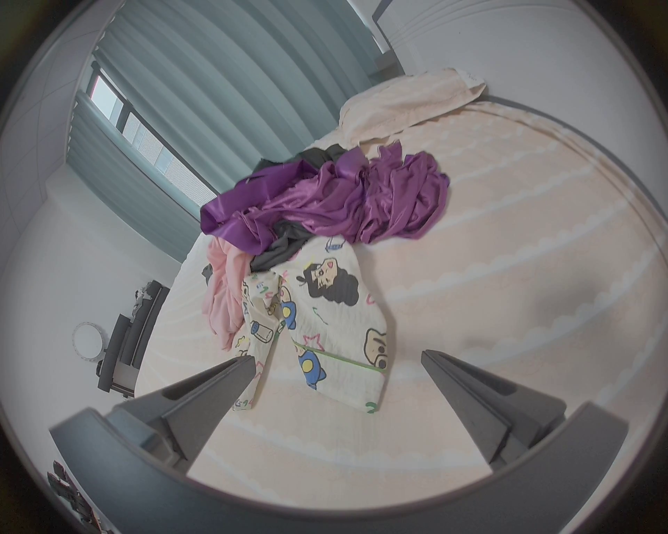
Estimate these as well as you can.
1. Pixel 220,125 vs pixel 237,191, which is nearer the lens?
pixel 237,191
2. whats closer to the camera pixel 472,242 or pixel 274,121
pixel 472,242
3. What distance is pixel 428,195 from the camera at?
20.8 cm
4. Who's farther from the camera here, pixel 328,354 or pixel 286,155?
pixel 286,155
